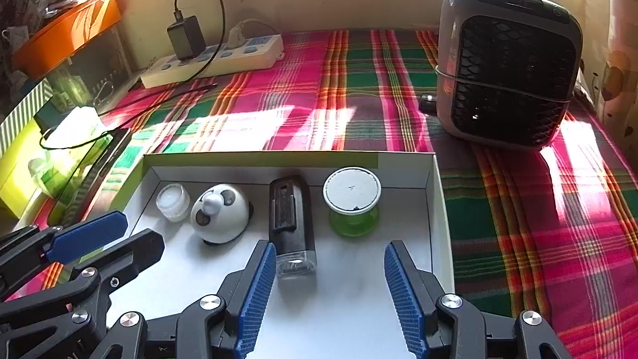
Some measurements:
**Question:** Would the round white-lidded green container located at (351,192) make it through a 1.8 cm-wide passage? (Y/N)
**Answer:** N

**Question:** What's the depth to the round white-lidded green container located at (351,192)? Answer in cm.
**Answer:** 16.4 cm

